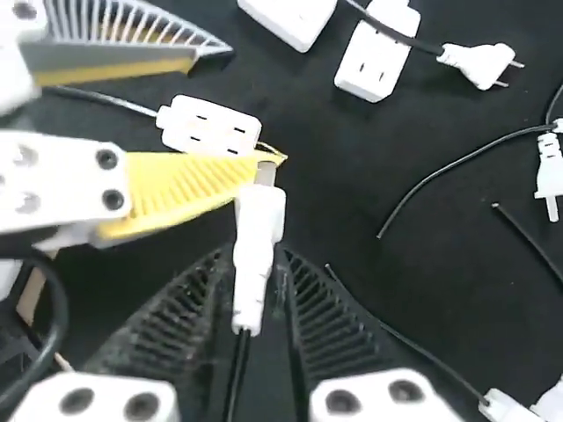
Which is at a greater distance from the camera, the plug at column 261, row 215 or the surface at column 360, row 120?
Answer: the surface at column 360, row 120
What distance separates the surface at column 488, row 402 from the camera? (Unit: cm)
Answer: 25.7 centimetres
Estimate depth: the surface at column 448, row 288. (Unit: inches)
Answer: 10.0 inches
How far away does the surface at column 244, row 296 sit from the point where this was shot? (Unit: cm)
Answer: 11.6 centimetres
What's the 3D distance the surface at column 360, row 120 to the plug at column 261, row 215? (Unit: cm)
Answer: 14.9 centimetres
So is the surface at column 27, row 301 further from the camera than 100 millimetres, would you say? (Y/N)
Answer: Y
